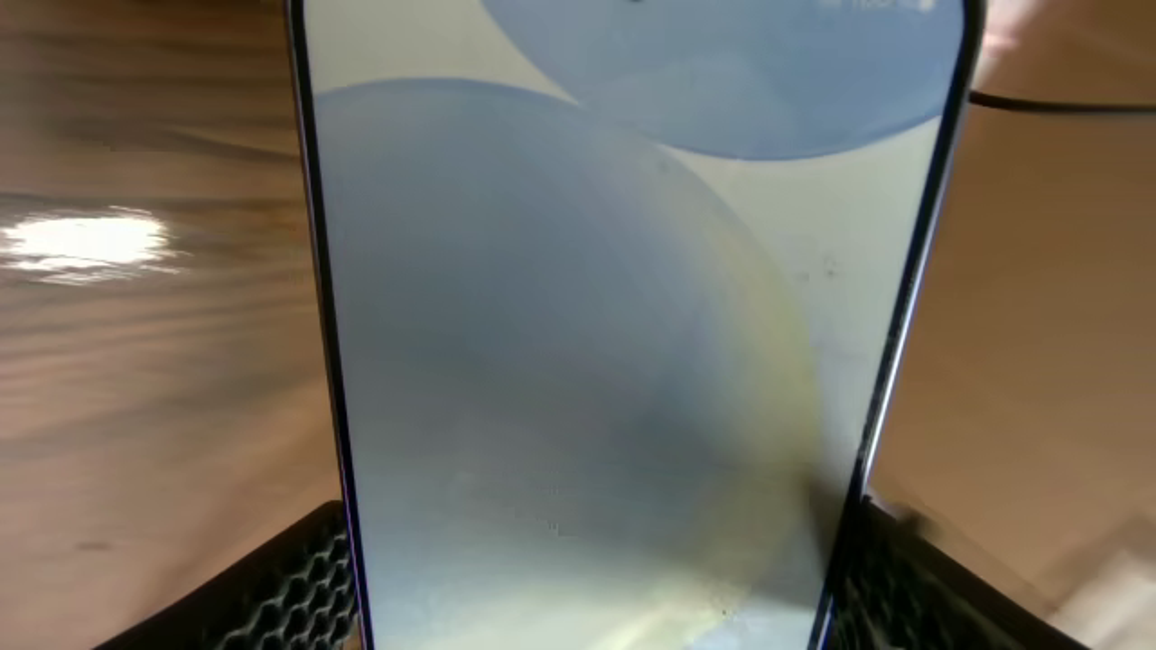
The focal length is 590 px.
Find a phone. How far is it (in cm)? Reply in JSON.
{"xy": [624, 179], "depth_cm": 6.9}
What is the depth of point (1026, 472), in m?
0.751
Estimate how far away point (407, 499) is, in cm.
8.5
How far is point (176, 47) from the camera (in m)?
0.098
